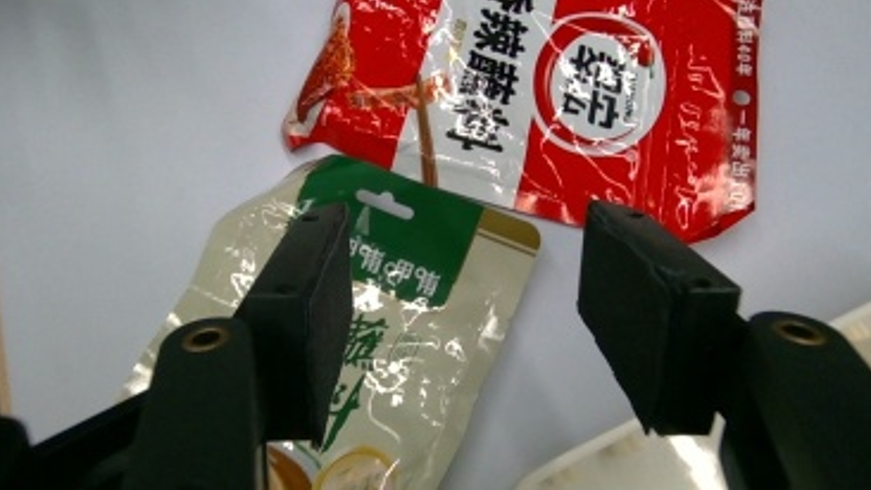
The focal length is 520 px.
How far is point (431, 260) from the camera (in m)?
0.21
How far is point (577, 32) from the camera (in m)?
0.27
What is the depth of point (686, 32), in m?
0.26
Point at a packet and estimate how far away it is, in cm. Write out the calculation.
Location: (529, 79)
Edges: (320, 55), (755, 105)
Apparent size = √((755 - 320)² + (105 - 55)²) = 438 px
Actual size ≈ 20.5 cm
Depth = focal length × actual size / apparent size = 520 × 20.5 / 438 = 24.3 cm
